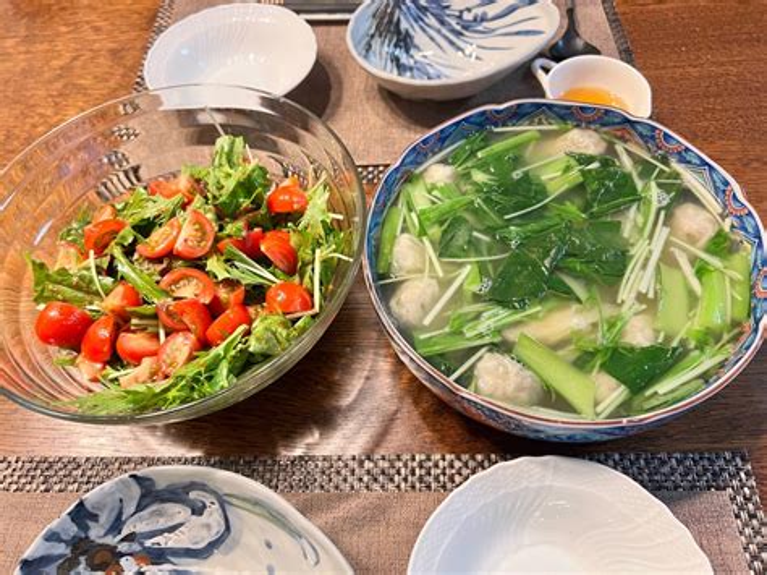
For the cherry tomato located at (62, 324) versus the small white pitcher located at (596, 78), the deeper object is the small white pitcher.
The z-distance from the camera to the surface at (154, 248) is 548 mm.
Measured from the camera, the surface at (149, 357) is 519 mm away.
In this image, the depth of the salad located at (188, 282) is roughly 540 mm.
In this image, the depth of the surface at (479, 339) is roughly 516 mm.
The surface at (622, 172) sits 577 mm from the camera.
